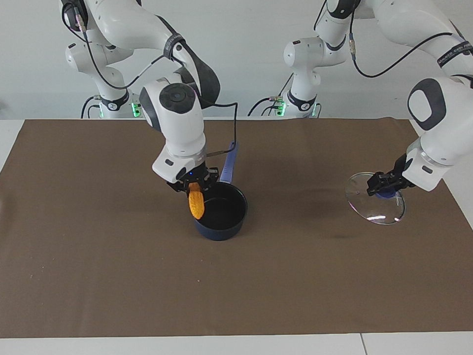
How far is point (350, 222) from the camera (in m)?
0.975
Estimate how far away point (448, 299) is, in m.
0.849
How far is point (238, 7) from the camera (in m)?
1.496
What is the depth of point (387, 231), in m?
0.964
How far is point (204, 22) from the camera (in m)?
1.555
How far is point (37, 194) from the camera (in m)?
1.016
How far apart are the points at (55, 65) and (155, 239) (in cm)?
132.6
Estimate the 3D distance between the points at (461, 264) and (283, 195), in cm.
56.0
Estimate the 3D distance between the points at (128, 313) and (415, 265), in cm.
84.4
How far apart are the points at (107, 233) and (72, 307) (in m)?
0.222
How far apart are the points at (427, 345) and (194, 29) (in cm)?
158.7
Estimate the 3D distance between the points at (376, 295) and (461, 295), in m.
0.250
